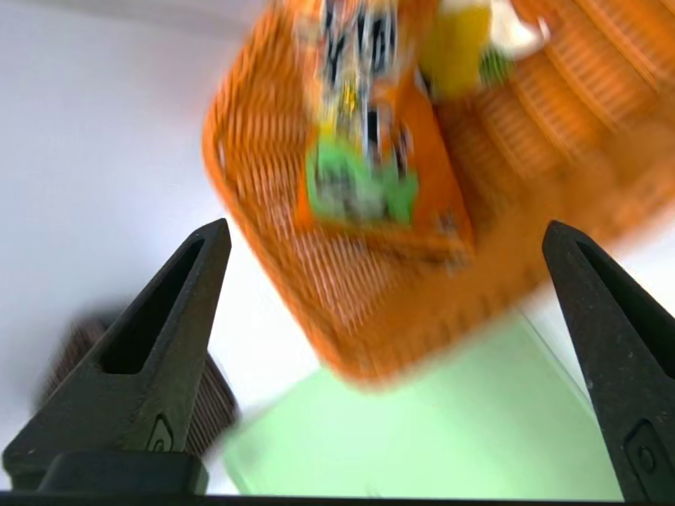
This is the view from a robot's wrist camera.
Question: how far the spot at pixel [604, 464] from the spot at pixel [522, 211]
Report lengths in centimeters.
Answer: 15.8 cm

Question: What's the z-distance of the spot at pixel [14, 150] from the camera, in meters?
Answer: 0.260 m

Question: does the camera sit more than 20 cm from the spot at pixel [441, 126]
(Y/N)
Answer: Y

